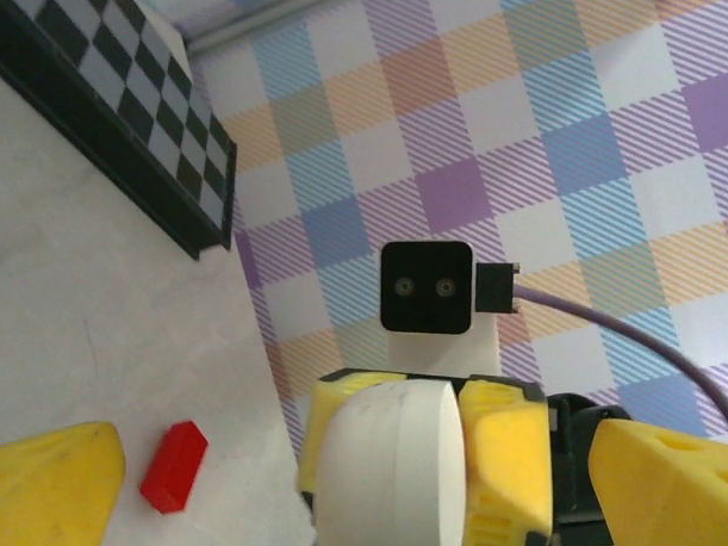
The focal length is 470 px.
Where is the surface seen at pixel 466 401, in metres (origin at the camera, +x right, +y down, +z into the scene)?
(0.029, 0.036, 0.134)

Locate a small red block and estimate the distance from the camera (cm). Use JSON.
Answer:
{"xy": [174, 465], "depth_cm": 35.1}

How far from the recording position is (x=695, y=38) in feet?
1.956

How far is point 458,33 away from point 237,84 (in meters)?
0.332

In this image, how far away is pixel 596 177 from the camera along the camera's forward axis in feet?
2.045

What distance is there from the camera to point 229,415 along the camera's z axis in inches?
19.28

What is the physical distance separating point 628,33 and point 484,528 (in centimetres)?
68.8

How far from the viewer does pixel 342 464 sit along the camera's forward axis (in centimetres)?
8.6

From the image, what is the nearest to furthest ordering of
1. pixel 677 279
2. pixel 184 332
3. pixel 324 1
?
pixel 184 332 → pixel 677 279 → pixel 324 1

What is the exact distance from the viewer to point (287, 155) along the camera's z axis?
2.285ft

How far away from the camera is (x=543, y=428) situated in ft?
0.417

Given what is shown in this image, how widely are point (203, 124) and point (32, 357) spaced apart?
1.083 feet

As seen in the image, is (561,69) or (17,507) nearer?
(17,507)

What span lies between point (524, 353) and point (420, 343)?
18.97 inches

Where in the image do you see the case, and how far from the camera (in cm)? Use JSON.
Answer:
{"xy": [394, 461], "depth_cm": 8.4}

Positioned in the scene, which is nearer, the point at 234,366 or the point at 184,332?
the point at 184,332

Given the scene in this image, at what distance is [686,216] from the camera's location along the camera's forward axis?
0.605 m

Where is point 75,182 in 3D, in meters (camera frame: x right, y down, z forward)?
(-0.230, -0.072, 0.365)

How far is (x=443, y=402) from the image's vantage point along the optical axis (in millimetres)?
94
